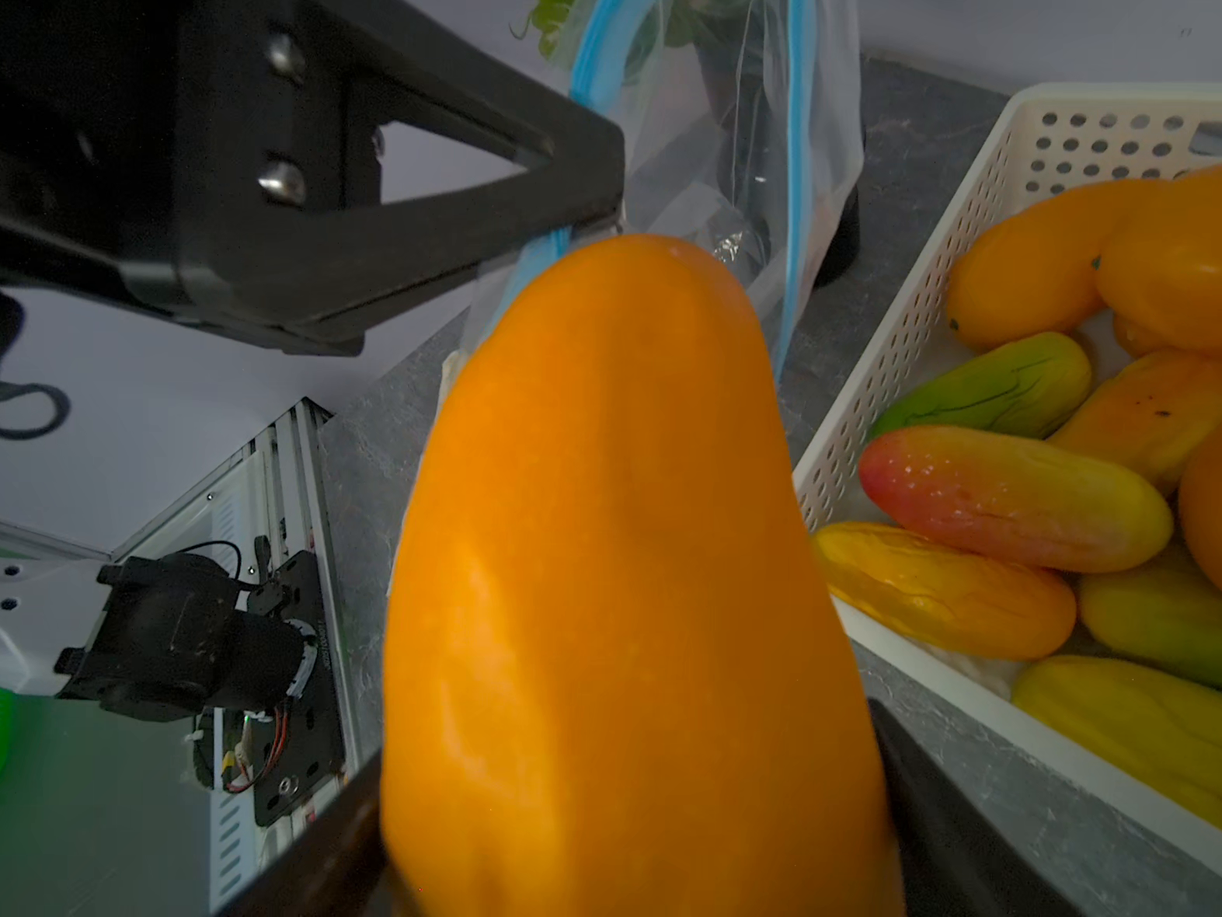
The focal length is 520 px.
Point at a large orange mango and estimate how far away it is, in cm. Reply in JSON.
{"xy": [622, 549], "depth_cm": 6.0}
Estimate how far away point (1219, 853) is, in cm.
15.5
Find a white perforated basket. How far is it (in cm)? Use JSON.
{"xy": [942, 267], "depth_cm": 31.5}
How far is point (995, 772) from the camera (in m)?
0.24
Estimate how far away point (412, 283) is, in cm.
9.6
